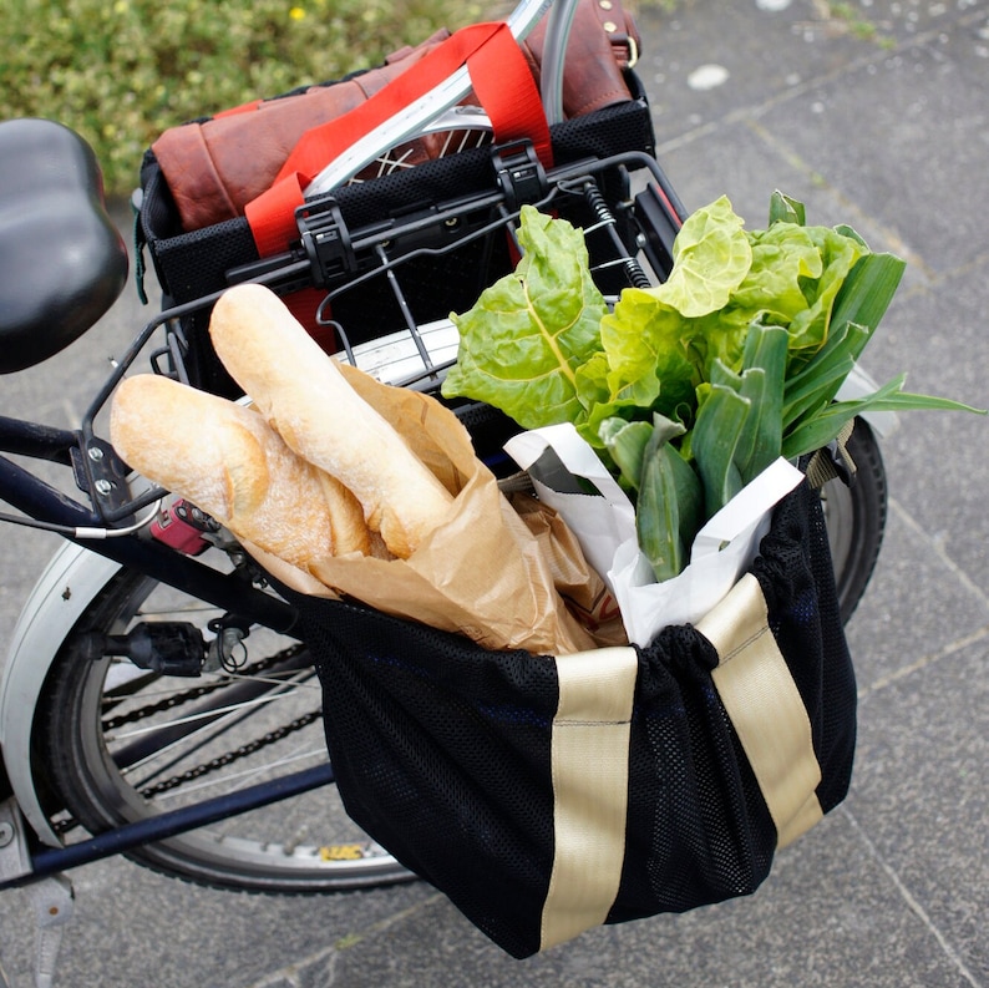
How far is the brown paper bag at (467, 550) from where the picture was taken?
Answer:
That's 1113 millimetres.
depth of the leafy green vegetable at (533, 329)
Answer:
Depth: 1180 millimetres.
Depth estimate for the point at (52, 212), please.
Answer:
I'd say 1296 millimetres.
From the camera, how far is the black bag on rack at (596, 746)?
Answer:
1193 millimetres or so.
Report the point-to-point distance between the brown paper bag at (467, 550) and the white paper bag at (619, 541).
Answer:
roughly 138 millimetres
